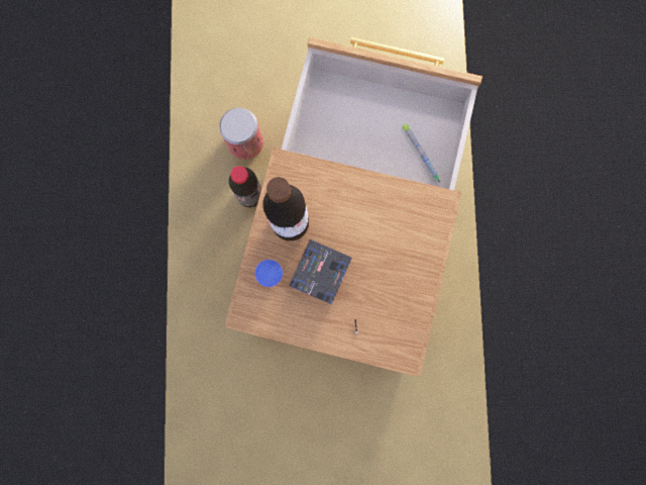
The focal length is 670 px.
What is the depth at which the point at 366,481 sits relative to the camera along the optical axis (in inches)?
50.45

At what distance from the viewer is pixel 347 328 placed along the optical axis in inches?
41.47

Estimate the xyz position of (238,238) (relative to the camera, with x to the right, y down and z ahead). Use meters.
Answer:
(-0.171, -0.007, 1.362)

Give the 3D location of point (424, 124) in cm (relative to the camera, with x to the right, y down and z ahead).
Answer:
(18.1, -21.0, 119.6)

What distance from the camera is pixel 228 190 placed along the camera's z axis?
1.379 metres

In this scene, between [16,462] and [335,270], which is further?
[16,462]

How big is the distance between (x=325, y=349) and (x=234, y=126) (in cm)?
48.6

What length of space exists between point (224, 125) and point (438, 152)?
410mm

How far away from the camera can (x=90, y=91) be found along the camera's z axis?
2292 mm

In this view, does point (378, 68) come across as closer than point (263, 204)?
No

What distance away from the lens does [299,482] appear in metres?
1.284

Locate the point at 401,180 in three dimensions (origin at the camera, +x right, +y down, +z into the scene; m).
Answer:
(0.127, -0.101, 1.090)

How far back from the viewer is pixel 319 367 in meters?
1.318

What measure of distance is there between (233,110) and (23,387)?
135.4 cm

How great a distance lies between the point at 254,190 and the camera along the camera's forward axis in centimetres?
127.4

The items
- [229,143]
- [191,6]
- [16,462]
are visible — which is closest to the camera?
[229,143]

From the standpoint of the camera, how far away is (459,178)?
1373mm

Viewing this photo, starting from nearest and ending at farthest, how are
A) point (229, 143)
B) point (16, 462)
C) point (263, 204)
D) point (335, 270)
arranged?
point (263, 204) → point (335, 270) → point (229, 143) → point (16, 462)

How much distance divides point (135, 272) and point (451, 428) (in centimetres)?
126.7

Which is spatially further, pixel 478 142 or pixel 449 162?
pixel 478 142

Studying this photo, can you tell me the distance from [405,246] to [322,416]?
0.425 metres

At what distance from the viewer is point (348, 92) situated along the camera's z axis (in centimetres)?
120.8

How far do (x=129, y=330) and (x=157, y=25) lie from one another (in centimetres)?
104.9
